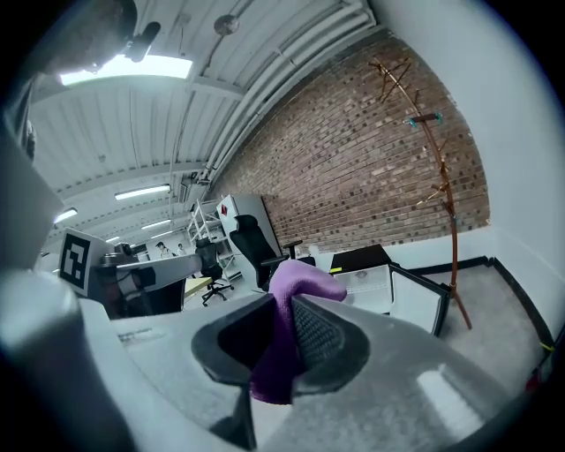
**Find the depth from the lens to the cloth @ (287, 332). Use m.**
0.1

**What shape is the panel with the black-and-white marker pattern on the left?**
The panel looks roughly square.

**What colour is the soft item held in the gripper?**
It is purple.

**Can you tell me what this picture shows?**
A wide-angle view of a workshop or office-like room with a brick wall, office chairs and strip lights, seen from behind a dark gripper holding a piece of purple fabric.

